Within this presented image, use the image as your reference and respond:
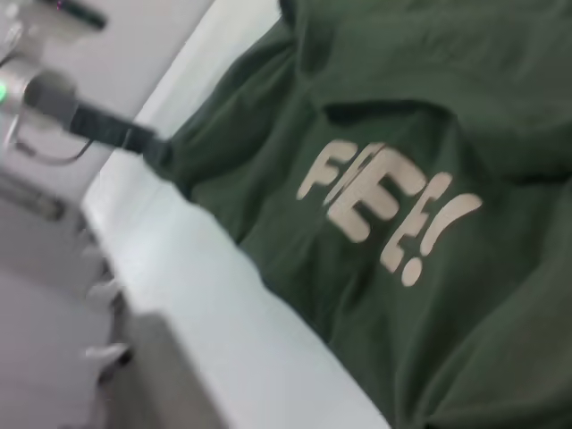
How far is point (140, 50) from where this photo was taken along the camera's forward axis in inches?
32.38

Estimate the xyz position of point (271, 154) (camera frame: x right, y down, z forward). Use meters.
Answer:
(-0.015, -0.047, 0.411)

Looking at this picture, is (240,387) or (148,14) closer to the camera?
(240,387)

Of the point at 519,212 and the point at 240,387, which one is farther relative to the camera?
the point at 240,387

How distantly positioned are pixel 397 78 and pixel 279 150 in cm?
10.3

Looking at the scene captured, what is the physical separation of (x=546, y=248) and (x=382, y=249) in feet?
0.28

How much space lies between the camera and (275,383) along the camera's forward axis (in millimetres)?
303

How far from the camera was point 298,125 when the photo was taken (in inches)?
16.22

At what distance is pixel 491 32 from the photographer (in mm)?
313

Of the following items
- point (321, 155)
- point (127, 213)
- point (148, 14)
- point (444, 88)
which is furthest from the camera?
point (148, 14)

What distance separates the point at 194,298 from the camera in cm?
42.0

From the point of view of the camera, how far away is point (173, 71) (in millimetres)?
810

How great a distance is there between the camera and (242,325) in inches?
13.97

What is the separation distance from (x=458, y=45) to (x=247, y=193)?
17.8 centimetres

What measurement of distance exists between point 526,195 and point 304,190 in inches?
6.15

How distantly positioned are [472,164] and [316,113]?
0.16m

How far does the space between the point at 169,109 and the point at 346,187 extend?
465 millimetres

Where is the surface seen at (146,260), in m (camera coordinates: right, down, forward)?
(-0.142, 0.043, 0.530)

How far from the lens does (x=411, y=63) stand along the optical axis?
0.35m

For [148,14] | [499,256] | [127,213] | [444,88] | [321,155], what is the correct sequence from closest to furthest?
[499,256]
[444,88]
[321,155]
[127,213]
[148,14]

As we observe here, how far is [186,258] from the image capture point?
468mm

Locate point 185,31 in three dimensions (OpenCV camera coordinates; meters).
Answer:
(-0.164, -0.285, 0.842)

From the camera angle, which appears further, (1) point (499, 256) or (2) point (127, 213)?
(2) point (127, 213)
